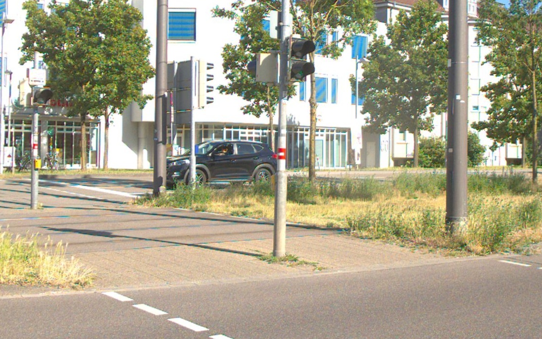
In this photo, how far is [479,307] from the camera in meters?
7.66

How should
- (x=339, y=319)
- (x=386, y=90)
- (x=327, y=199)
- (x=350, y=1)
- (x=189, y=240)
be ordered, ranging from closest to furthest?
1. (x=339, y=319)
2. (x=189, y=240)
3. (x=327, y=199)
4. (x=350, y=1)
5. (x=386, y=90)

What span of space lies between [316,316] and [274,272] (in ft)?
7.85

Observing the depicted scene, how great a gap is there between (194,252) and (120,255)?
1.06m

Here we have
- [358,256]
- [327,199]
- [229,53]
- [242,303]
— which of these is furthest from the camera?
[229,53]

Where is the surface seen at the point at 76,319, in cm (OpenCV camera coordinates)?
(-168, 124, 690)

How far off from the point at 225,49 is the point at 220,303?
34995mm

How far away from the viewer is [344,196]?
21142mm

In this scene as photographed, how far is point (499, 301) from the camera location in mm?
7997

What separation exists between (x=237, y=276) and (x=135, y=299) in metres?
1.77

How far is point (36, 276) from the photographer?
322 inches

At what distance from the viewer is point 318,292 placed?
8246 millimetres

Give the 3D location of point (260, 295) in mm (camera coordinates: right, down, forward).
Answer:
(-104, 1213, 8045)

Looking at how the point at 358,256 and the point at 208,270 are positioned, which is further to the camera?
the point at 358,256

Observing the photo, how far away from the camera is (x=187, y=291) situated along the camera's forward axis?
8.14m

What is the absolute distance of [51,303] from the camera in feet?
24.6

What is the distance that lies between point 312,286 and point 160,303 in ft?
6.22

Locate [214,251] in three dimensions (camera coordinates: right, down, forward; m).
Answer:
(-0.78, 1.07, 10.96)

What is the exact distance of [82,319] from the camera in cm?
690

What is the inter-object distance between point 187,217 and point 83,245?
4.93m

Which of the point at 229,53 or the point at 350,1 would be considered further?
the point at 229,53

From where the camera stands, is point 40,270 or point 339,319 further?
point 40,270

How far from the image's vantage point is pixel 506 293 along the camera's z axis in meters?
8.50
